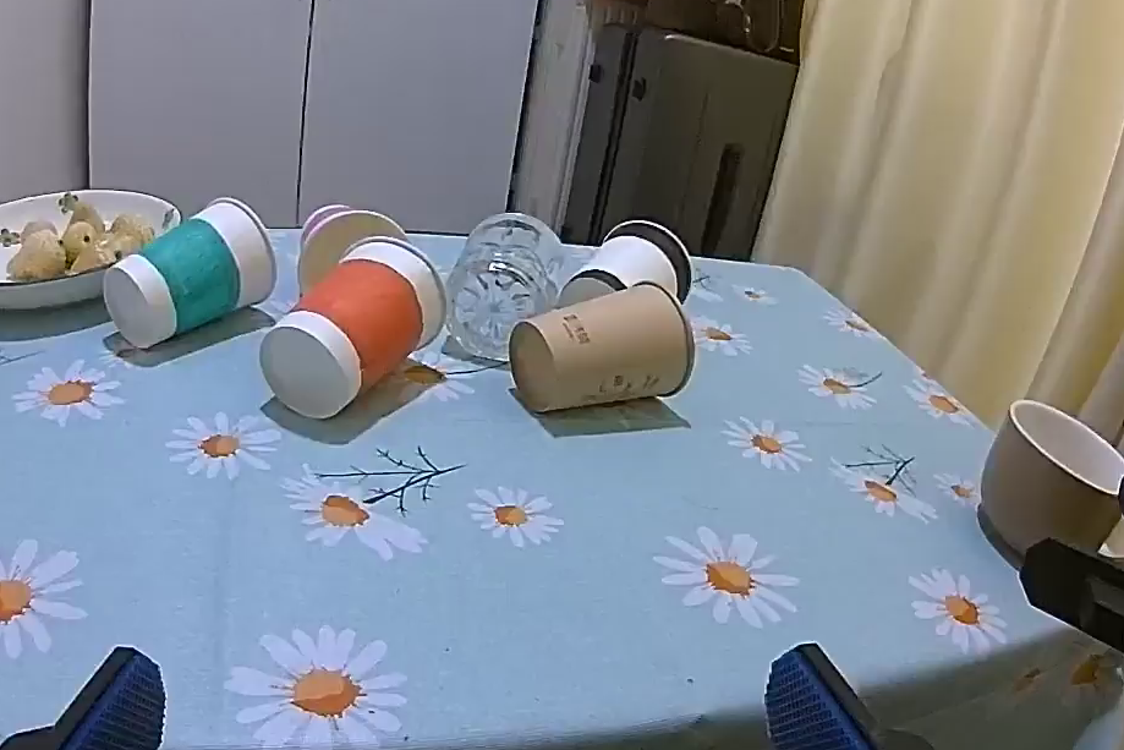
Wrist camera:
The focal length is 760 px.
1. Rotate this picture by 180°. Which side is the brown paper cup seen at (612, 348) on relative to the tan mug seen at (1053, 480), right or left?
right
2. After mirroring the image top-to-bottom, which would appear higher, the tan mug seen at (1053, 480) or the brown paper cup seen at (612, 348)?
the tan mug
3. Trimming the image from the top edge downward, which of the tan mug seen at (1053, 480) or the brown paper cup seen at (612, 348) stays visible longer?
the tan mug
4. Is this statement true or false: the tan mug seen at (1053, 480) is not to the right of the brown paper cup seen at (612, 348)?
false
